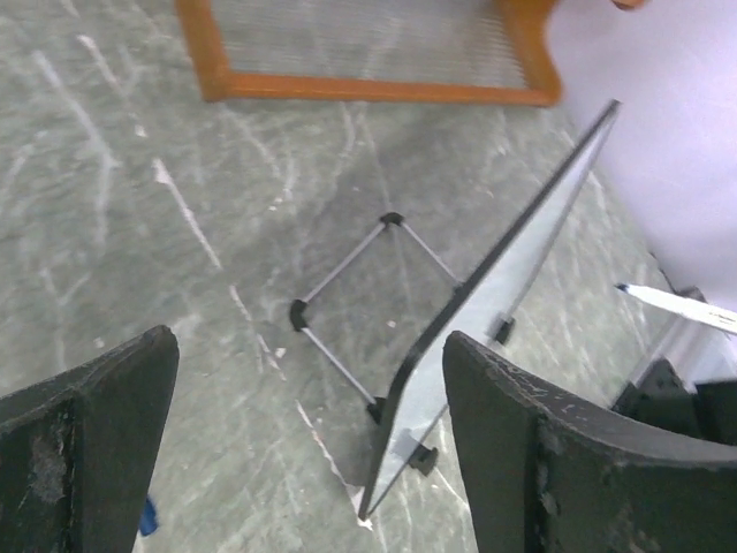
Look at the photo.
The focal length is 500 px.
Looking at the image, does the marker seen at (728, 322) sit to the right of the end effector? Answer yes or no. Yes
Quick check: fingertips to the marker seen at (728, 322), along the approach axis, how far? 56 millimeters
